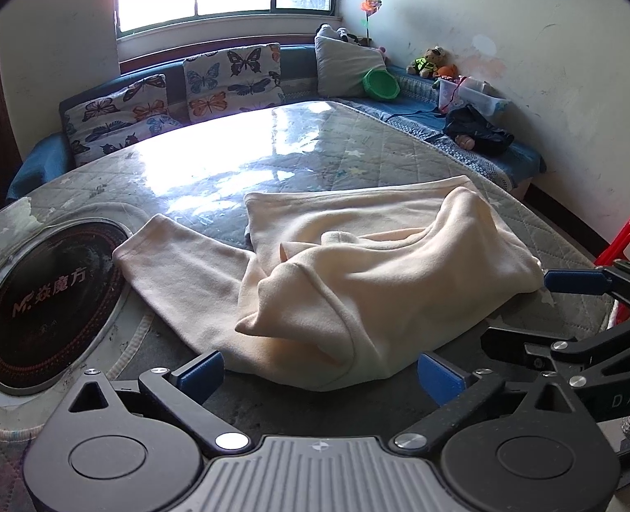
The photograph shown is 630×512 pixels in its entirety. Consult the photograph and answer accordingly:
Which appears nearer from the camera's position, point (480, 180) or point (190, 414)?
point (190, 414)

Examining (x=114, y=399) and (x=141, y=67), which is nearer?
(x=114, y=399)

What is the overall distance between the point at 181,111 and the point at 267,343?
70.32 inches

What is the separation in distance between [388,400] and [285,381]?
0.225 ft

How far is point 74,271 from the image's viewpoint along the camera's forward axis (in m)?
0.257

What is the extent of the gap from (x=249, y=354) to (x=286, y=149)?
34.7 centimetres

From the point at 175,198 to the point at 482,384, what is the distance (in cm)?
36.2

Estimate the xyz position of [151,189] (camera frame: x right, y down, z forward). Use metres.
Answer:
(-0.218, -0.092, 0.362)

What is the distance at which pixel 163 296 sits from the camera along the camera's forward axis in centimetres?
22.7

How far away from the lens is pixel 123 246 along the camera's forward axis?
0.258 metres

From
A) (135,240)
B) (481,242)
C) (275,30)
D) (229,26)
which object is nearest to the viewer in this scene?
(481,242)

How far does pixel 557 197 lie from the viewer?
1507mm

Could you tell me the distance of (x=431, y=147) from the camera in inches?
19.51

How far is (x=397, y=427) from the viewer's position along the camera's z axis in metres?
0.164

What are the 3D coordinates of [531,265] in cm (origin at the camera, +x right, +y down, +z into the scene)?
(20.2, 0.5, 23.5)

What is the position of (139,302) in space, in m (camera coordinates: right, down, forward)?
(-0.151, 0.037, 0.231)

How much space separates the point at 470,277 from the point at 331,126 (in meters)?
0.418

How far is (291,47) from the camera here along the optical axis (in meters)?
1.738

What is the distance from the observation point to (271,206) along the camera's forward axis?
0.307 m

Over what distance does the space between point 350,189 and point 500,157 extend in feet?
4.574

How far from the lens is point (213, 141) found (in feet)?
1.551

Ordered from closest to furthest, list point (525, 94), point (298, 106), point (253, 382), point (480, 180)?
1. point (253, 382)
2. point (480, 180)
3. point (298, 106)
4. point (525, 94)

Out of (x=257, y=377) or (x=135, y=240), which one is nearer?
(x=257, y=377)
